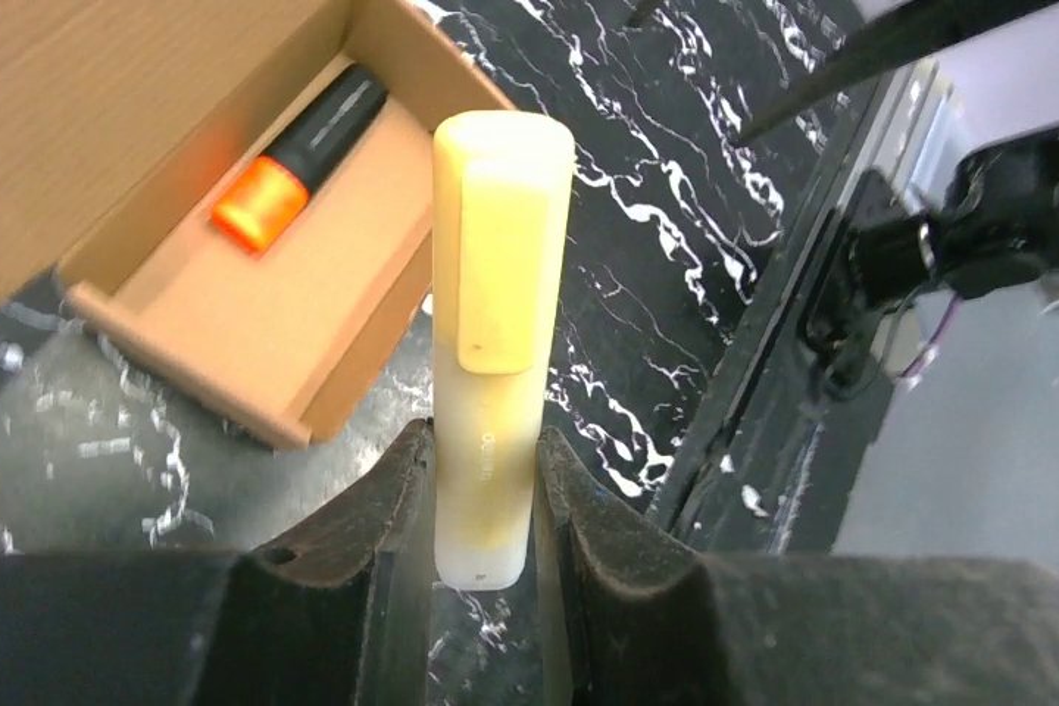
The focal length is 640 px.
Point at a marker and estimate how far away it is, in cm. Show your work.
Pixel: (266, 197)
Edges: (277, 136), (327, 179)
Size in pixels = √((327 − 277)² + (179 − 136)²) = 66 px
Physical size ≈ 2.7 cm
Distance from the camera = focal length × physical size ÷ size in pixels = 640 × 2.7 ÷ 66 = 26.2 cm
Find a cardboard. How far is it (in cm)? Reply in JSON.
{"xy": [80, 113], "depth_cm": 18.0}
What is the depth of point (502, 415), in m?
0.129
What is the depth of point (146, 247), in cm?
24.8
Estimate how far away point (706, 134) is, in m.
0.445
